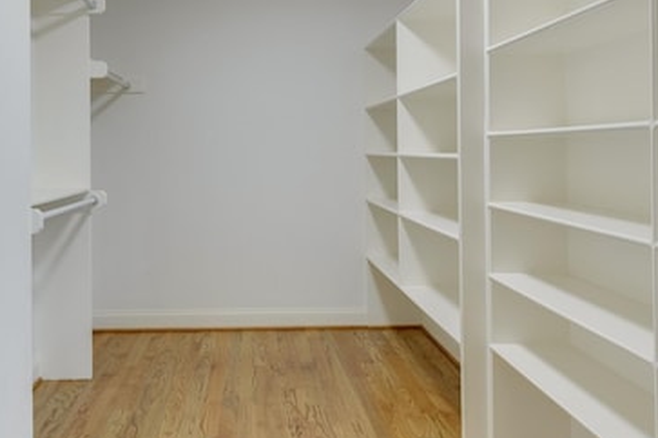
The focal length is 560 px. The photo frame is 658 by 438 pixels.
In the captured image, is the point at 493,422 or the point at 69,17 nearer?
the point at 493,422

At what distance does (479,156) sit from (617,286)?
1.97 feet

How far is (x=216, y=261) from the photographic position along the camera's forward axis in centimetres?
371

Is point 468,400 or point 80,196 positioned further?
point 80,196

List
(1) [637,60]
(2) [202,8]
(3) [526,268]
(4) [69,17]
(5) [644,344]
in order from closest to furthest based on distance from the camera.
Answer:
(5) [644,344], (1) [637,60], (3) [526,268], (4) [69,17], (2) [202,8]

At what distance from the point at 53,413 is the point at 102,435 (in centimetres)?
35

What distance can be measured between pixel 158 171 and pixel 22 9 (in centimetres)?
186

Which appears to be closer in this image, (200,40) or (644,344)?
(644,344)

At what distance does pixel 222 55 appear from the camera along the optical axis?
11.7 ft

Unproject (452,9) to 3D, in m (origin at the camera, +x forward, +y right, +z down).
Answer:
(2.57, 0.57, -0.99)

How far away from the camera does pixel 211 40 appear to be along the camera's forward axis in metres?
3.53

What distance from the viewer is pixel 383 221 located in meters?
3.73

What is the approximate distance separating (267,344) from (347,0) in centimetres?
228

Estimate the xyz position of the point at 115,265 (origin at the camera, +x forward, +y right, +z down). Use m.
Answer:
(3.63, -1.42, 0.30)

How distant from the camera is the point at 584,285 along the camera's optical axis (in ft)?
6.39

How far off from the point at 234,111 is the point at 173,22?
2.34 ft

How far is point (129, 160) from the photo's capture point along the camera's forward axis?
357cm

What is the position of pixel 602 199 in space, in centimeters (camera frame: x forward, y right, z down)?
(188, 87, -7)

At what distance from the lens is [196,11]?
11.5ft

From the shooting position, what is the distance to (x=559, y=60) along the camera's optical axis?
6.50ft

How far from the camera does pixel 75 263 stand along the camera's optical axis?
2.81 m

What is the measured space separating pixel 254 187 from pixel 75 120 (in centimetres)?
133

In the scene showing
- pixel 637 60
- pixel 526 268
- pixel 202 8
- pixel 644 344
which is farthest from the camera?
pixel 202 8
